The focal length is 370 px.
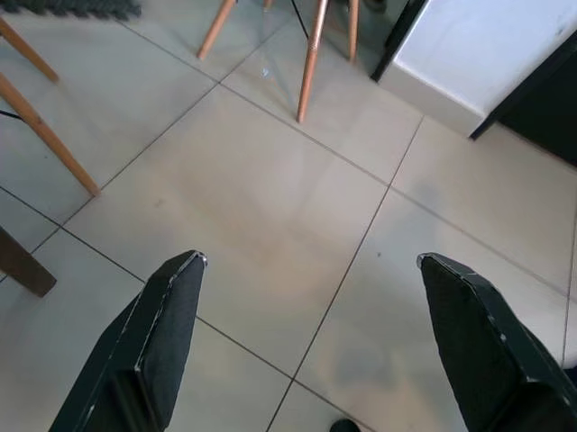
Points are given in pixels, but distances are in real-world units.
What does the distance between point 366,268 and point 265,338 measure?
1.011 ft

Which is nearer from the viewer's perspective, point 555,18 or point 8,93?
point 8,93

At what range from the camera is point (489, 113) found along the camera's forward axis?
1191 millimetres

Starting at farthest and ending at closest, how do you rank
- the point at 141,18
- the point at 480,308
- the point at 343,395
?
the point at 141,18, the point at 343,395, the point at 480,308

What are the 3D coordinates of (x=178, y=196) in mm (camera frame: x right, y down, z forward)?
(-278, -42, 896)

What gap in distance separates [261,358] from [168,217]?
388 millimetres

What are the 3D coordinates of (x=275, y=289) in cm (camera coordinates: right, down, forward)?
(-3.9, 17.7, 85.9)

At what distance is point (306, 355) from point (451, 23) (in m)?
0.993

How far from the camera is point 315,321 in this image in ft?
2.787

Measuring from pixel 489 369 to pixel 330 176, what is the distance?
0.970 meters

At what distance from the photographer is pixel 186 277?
94 mm

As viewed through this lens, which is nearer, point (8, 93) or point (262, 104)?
point (8, 93)

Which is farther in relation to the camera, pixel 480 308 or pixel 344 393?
pixel 344 393

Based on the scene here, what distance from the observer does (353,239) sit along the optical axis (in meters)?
0.960

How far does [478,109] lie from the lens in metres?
1.196

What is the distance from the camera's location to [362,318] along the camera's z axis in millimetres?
877

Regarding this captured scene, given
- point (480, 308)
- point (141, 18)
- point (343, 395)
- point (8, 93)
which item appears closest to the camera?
point (480, 308)

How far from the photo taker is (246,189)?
0.949m

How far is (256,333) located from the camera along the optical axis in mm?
813

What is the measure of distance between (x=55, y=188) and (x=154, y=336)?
93.8cm

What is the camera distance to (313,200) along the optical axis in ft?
3.224

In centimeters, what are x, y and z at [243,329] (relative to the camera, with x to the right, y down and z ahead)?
(-10.6, 25.7, 81.0)

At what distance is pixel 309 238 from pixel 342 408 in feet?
1.277
